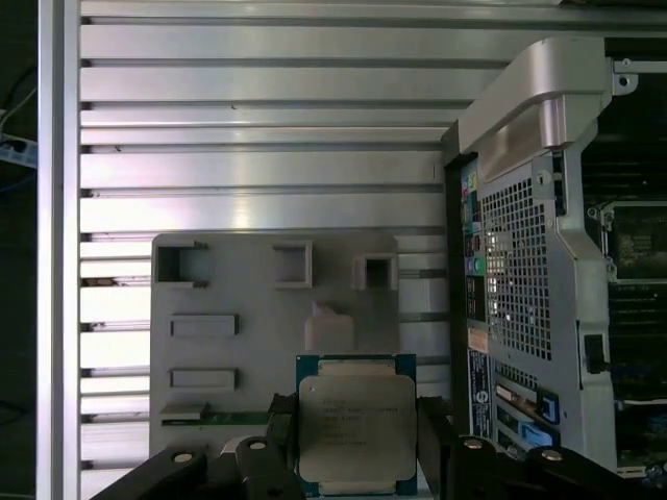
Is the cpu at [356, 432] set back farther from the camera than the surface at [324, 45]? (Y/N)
N
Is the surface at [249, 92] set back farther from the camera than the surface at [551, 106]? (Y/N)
Y
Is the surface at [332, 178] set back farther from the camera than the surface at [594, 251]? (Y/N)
Y
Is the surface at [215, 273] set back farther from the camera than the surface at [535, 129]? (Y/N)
Y
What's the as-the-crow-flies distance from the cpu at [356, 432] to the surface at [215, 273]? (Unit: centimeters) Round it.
The estimated distance from the surface at [215, 273] to the cpu at [356, 432] is 25 cm.
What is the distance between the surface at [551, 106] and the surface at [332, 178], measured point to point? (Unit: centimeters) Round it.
The distance from the surface at [551, 106] to the surface at [332, 178] is 20 cm.
